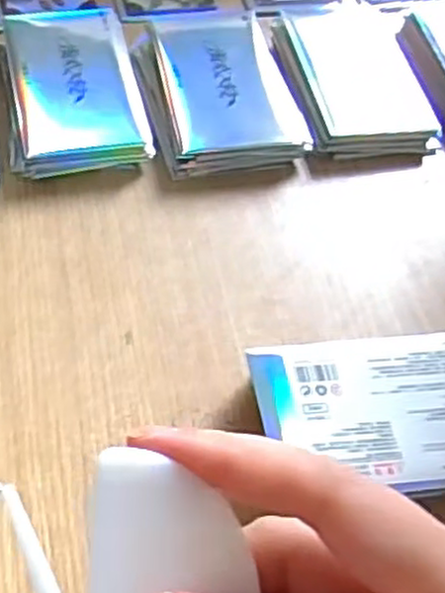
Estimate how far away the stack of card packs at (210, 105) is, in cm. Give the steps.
Opposite edges: (192, 13), (244, 169)
Real span ≈ 8.5 cm
Span in the image = √((244 - 192)² + (169 - 13)²) = 164 px
Focal length ≈ 750 px
Depth = focal length × real span / span in the image = 750 × 8.5 / 164 = 38.9 cm
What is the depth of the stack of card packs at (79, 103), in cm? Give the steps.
Opposite edges: (79, 9), (79, 172)
Real span ≈ 8.3 cm
Span in the image = 172 - 9 = 163 px
Depth = focal length × real span / span in the image = 750 × 8.3 / 163 = 38.2 cm
